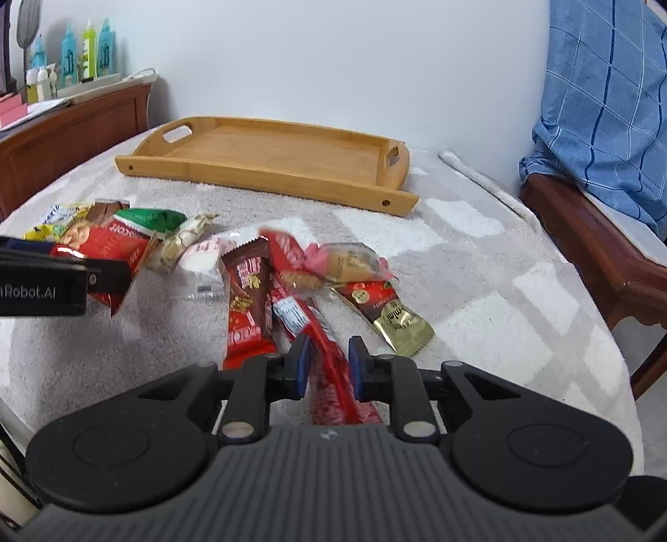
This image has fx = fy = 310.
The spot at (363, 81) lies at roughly 24.0 inches from the camera.
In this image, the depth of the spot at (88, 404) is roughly 5.4 inches.
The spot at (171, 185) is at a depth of 12.9 inches.
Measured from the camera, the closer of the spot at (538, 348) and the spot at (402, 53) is the spot at (538, 348).
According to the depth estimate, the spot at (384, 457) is 1.9 inches from the camera.
